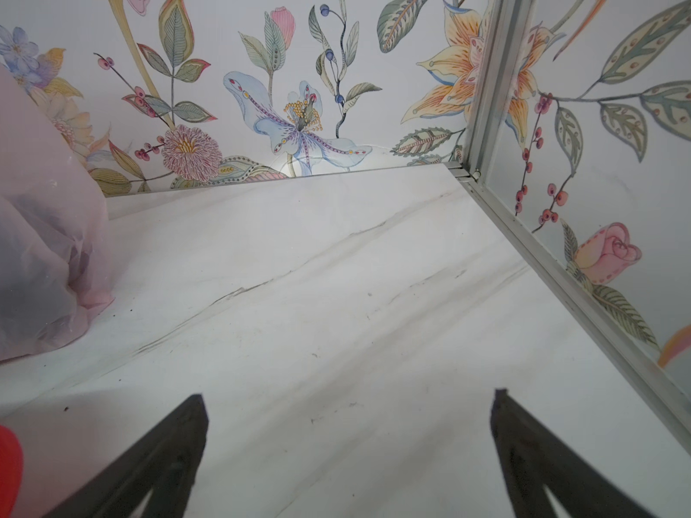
Work out how far point (566, 269) is from the camera's viewpoint. Tell me briefly.

Maybe 34.9 cm.

Point (616, 467) vs point (510, 154): is the first one nearer the camera?

Yes.

Please compute the straight-line distance between point (616, 467) and point (548, 88). Tell me briefly.

I'd say 36.3 cm.

Tell me how far into the scene point (374, 210) sits, measured from the camera. Tell me briefly.

Around 37.4 cm.

what is distance of point (61, 395) to the camera
Tell me briefly.

It's about 21.5 cm away.

Work out how far point (163, 53) is from the camera's viewpoint. Tell me briefly.

It's roughly 38.4 cm from the lens.

what is distance of point (548, 88) to the camera
Tell me briefly.

I'd say 34.4 cm.

How long would a straight line from point (61, 395) to point (163, 53) be? Tell me briefly.

It comes to 39.2 cm.

